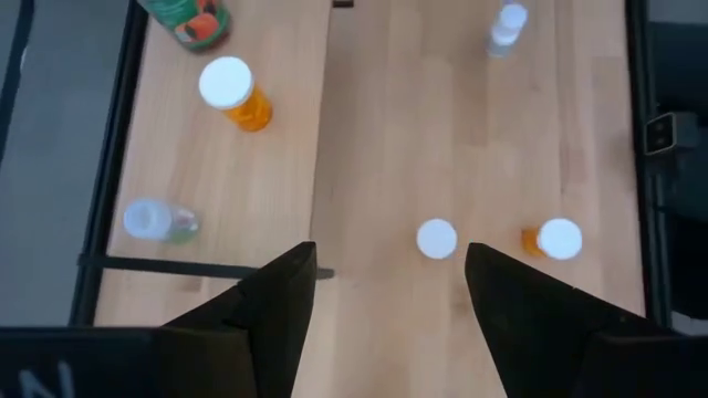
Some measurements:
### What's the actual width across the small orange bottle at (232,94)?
roughly 0.039 m

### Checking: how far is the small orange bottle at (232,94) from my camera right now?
roughly 0.297 m

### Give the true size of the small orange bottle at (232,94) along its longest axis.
roughly 0.072 m

